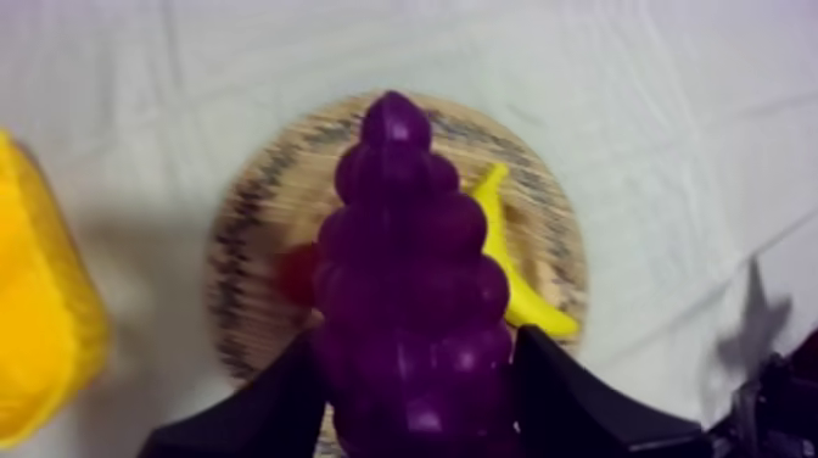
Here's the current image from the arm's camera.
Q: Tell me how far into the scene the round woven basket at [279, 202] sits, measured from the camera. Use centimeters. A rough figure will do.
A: roughly 36 centimeters
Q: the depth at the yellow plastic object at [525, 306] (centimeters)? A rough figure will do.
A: roughly 36 centimeters
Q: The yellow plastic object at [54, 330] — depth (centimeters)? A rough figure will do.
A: roughly 32 centimeters
